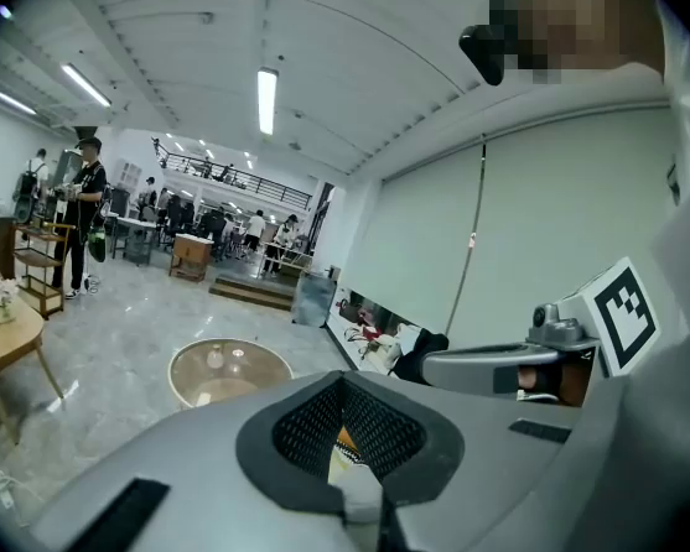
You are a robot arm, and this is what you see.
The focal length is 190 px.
- distance from camera to the container at [216, 358], in metres?
- about 0.72 m
- What's the extra depth of the spot at pixel [364, 348] beyond the spot at pixel [486, 183], in metres?
- about 0.52 m
- Which is at a greater distance from the camera, the spot at pixel [253, 366] or the spot at pixel [214, 126]?
- the spot at pixel [214, 126]
- Could you estimate how far the spot at pixel [499, 245] is from the camera, in metres?
- about 1.09 m
- Could you figure out which of the spot at pixel [275, 270] and the spot at pixel [387, 168] is farther away?
- the spot at pixel [275, 270]
